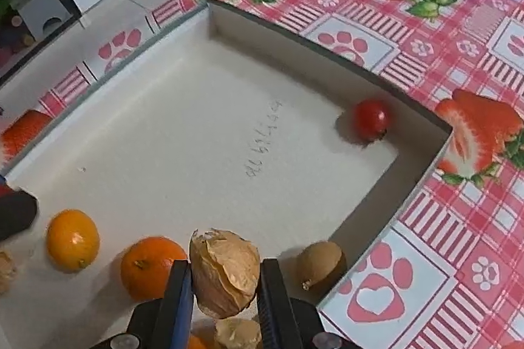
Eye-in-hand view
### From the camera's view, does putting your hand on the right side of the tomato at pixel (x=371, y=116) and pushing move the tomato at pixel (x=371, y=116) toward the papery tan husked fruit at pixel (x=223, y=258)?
Yes.

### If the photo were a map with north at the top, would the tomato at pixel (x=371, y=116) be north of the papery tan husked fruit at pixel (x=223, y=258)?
Yes.

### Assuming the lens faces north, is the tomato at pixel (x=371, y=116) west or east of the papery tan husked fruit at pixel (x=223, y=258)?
East.

